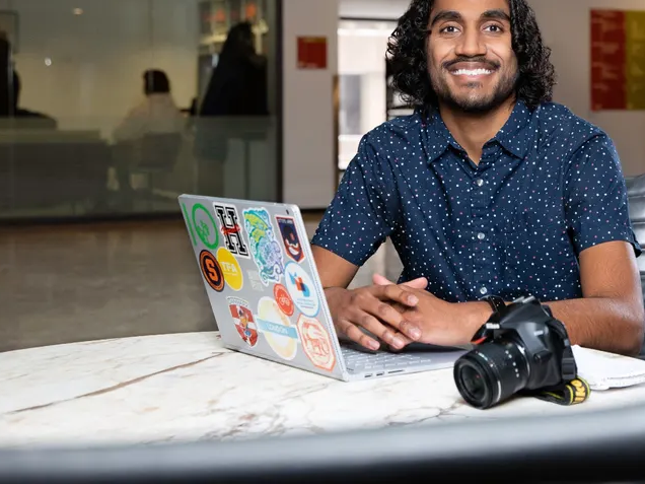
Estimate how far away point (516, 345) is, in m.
1.28
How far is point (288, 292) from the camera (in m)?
1.58
